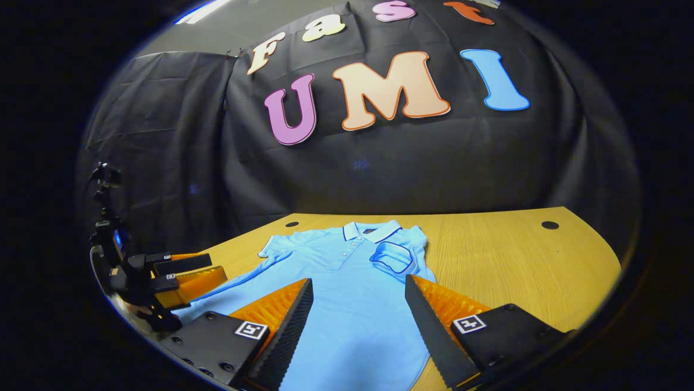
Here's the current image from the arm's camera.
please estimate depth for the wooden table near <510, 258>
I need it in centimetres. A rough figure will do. 24
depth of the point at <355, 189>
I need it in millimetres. 703
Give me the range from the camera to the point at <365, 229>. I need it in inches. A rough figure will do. 22
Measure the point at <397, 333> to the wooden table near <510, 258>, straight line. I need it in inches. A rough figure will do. 10
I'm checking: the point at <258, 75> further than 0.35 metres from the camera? yes
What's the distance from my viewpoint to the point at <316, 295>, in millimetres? 278
